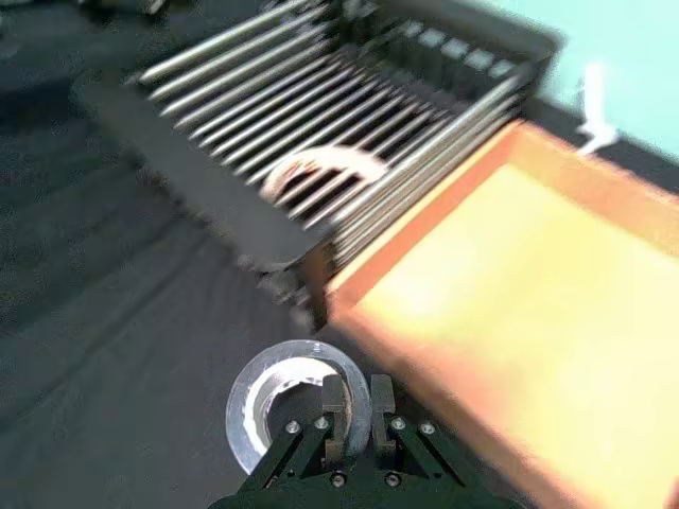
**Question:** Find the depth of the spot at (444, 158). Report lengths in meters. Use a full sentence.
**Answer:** From where the picture was taken, the spot at (444, 158) is about 0.261 m away.

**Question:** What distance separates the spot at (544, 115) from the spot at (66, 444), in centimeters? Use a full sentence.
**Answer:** The distance of the spot at (544, 115) from the spot at (66, 444) is about 43.2 cm.

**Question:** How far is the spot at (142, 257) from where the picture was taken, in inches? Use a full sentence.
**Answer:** The estimated depth of the spot at (142, 257) from the camera is 11.7 in.

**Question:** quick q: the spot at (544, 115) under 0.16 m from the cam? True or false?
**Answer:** false

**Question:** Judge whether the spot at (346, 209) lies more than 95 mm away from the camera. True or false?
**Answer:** true

